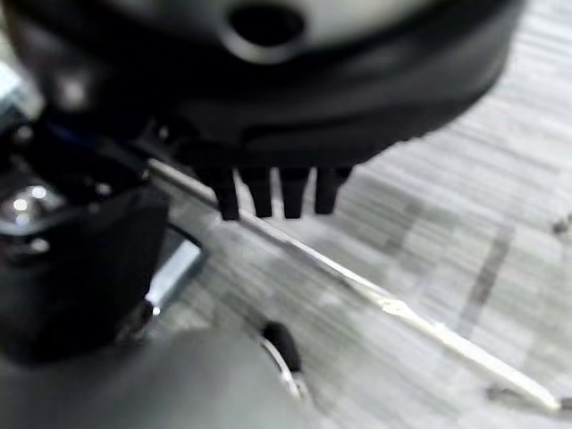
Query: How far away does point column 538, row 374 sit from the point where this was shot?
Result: 48.2 centimetres
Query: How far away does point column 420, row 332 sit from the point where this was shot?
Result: 52.5 centimetres
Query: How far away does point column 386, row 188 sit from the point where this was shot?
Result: 66.3 centimetres
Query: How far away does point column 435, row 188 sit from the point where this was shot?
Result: 64.6 centimetres
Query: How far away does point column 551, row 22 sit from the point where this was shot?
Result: 80.2 centimetres
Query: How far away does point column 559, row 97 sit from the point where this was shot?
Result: 69.9 centimetres
